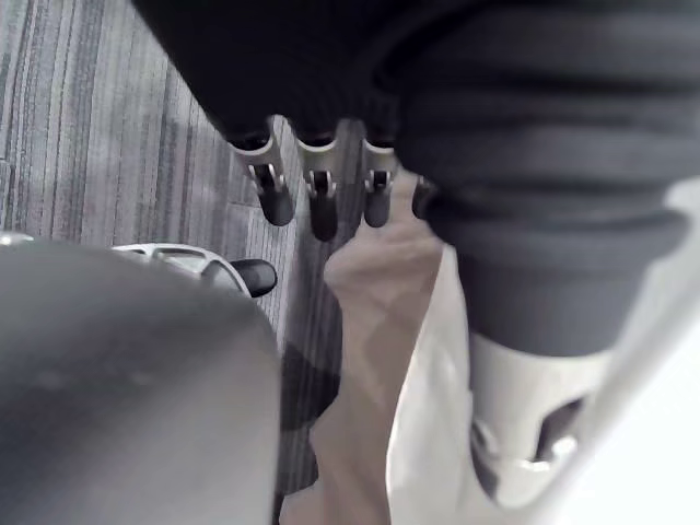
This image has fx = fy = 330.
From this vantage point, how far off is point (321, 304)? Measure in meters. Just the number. 0.634
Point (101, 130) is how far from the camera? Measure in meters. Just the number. 0.508
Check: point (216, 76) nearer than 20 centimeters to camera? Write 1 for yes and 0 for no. 1
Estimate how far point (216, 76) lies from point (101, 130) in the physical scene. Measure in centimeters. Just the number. 59.4
